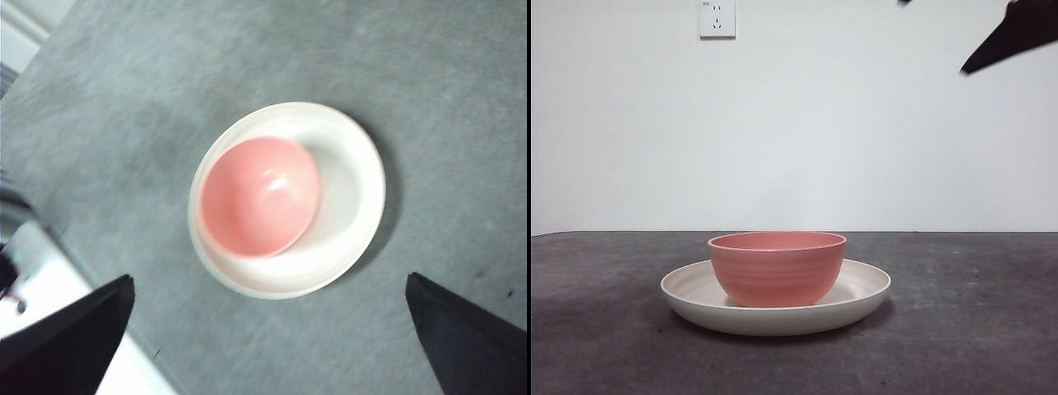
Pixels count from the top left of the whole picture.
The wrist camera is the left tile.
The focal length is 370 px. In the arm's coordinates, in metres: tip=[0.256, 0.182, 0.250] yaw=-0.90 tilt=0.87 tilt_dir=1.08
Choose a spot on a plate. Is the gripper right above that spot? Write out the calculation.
Plate: at (354, 189)
Where the gripper would land: (383, 330)
Offset right in the picture ≈ -0.010 m
Offset up in the picture ≈ 0.124 m
Picture right, in the arm's axes = (cos(yaw), sin(yaw)) = (cos(-0.90), sin(-0.90)) = (0.622, -0.783)
Picture up, in the arm's axes = (-sin(yaw), cos(yaw)) = (0.783, 0.622)
Move = offset right × picture right + offset up × picture up = -0.010 × (0.622, -0.783) + 0.124 × (0.783, 0.622) = (0.091, 0.085) m
Target = tip + move = (0.256, 0.182) + (0.091, 0.085) = (0.347, 0.267) m
Distance to move = √(0.091² + 0.085²) = 0.125 m
Lined up (within 0.02 m)? 0.125 ≥ 0.02, so no
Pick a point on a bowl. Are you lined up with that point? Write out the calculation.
Bowl: at (259, 196)
Where the gripper would land: (383, 330)
Offset right in the picture ≈ -0.106 m
Offset up in the picture ≈ 0.132 m
Picture right, in the arm's axes = (cos(yaw), sin(yaw)) = (cos(-0.90), sin(-0.90)) = (0.622, -0.783)
Picture up, in the arm's axes = (-sin(yaw), cos(yaw)) = (0.783, 0.622)
Move = offset right × picture right + offset up × picture up = -0.106 × (0.622, -0.783) + 0.132 × (0.783, 0.622) = (0.037, 0.165) m
Target = tip + move = (0.256, 0.182) + (0.037, 0.165) = (0.293, 0.347) m
Distance to move = √(0.037² + 0.165²) = 0.169 m
Lined up (within 0.02 m)? 0.169 ≥ 0.02, so no
